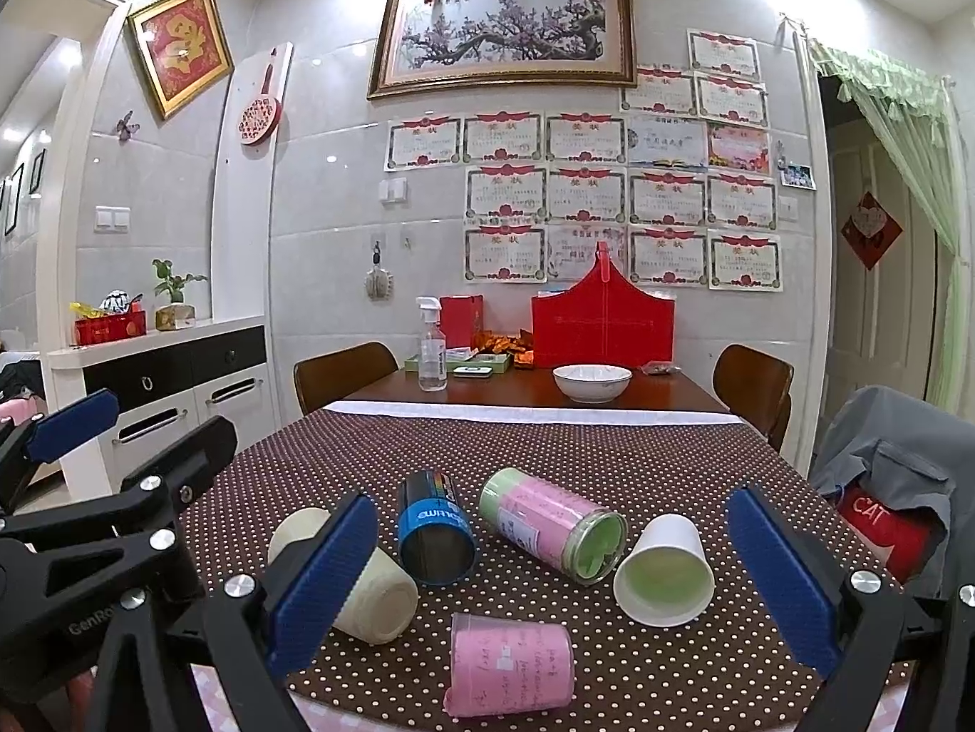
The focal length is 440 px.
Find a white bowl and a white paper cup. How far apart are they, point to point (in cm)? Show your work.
White bowl: at (591, 382), depth ≈ 87.1 cm
White paper cup: at (665, 581), depth ≈ 31.3 cm
Offset in the image plane ≈ 14.1 cm
Depth offset = 87.1 - 31.3 = 55.8 cm
Total distance = √(offset in the image plane² + depth offset²) = √(14.1² + 55.8²) = 57.6 cm
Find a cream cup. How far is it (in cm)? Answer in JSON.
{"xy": [376, 591], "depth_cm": 24.3}
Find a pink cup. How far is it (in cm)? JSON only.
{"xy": [512, 670], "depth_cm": 19.3}
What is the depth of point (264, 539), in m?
0.36
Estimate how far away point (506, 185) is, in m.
1.37
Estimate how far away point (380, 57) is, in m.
1.27
